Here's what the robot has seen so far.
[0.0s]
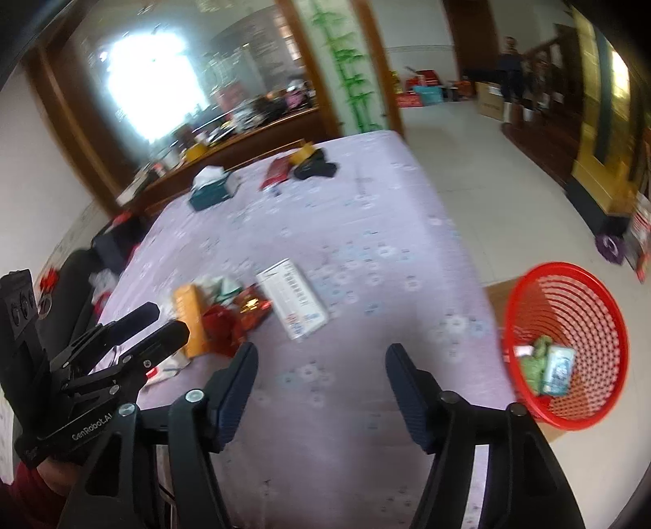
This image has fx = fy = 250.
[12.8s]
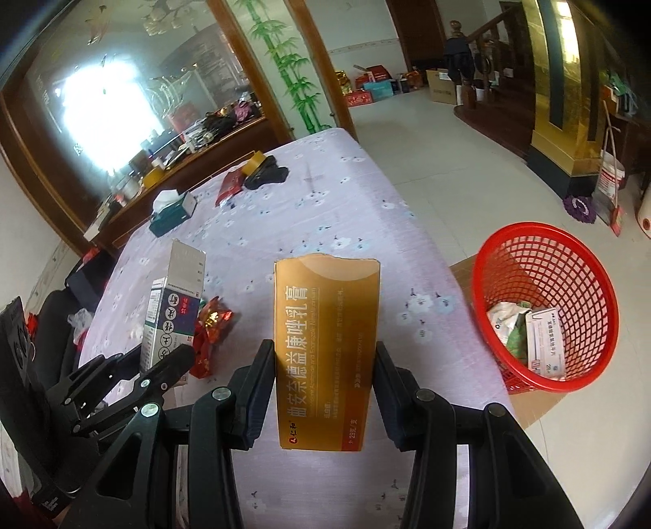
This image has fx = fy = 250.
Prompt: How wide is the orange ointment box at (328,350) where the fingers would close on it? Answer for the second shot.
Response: About 43 millimetres.

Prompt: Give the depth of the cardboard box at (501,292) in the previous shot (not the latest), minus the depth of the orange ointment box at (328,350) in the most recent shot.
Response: 277 millimetres.

